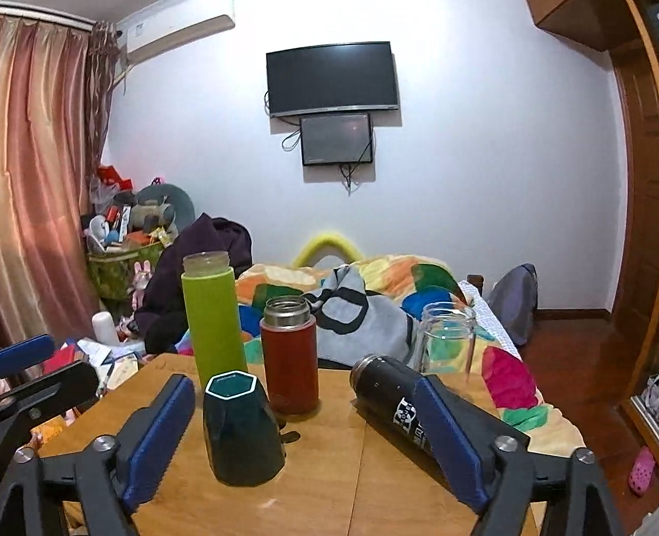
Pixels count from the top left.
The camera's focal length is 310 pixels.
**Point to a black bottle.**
(403,407)

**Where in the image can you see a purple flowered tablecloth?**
No purple flowered tablecloth visible.

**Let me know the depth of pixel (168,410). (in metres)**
0.08 m.

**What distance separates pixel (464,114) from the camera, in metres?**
1.56 m.

